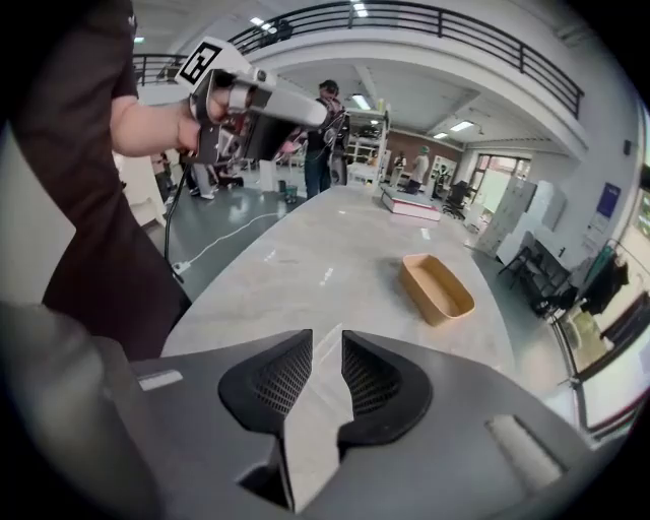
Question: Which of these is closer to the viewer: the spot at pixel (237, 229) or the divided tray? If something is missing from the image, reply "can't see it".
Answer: can't see it

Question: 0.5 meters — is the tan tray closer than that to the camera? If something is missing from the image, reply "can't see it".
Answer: Yes

